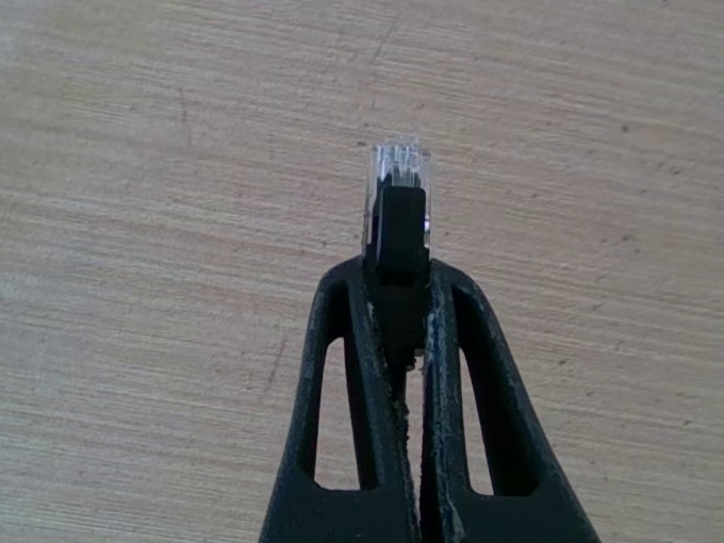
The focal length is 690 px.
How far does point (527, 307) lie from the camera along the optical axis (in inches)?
8.59

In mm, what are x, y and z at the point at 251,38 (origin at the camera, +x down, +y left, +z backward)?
(-76, 36, -231)

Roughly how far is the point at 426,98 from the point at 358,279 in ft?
0.420

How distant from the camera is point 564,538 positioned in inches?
2.99

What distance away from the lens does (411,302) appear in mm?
119

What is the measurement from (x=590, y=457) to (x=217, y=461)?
4.40 inches

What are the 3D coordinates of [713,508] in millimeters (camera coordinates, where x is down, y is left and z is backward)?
(72, -106, -208)

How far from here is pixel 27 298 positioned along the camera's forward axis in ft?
0.675

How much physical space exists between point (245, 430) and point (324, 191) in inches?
3.08

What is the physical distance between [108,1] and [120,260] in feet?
0.288

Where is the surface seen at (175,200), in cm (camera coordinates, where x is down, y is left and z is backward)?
(-2.2, 5.8, -21.6)

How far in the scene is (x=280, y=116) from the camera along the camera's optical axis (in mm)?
225

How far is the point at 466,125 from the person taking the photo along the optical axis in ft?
0.756

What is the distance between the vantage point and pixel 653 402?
0.215 m

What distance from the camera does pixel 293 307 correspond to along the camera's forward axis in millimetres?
212

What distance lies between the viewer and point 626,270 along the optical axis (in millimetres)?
223

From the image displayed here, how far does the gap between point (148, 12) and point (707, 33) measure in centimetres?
18.5

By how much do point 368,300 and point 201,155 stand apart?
0.123m
